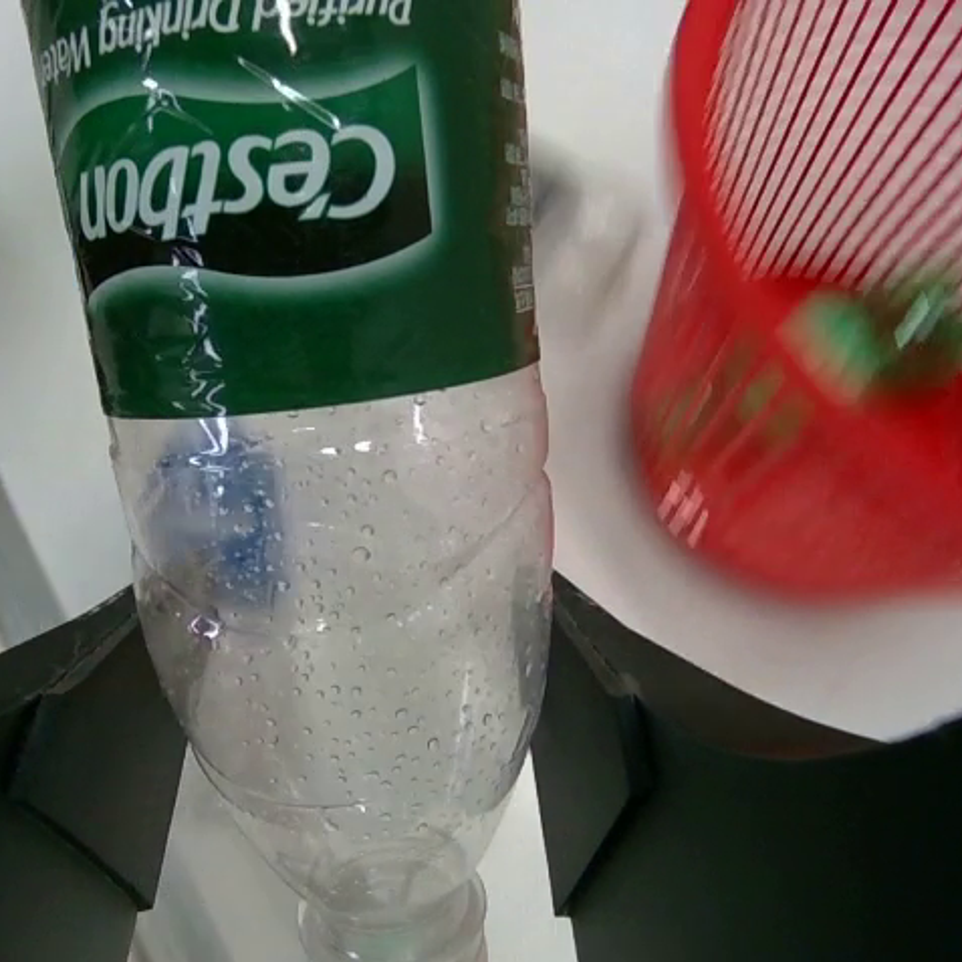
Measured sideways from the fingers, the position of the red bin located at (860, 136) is 8.6 inches right.
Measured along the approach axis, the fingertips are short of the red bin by 10.9 inches.
